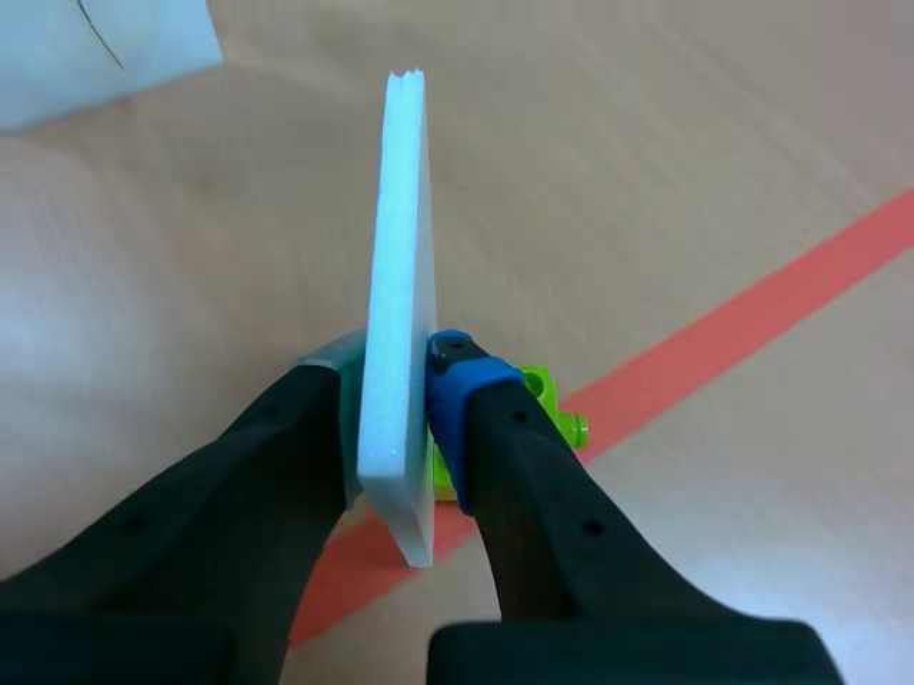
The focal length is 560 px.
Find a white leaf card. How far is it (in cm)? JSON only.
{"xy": [397, 300], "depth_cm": 9.2}
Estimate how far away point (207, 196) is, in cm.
22.2
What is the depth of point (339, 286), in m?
0.204
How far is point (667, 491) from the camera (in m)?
0.173
